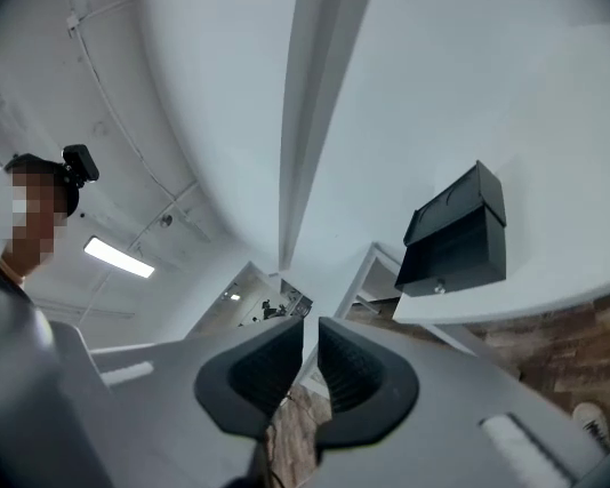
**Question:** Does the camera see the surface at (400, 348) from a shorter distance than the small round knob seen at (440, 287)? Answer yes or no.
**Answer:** Yes.

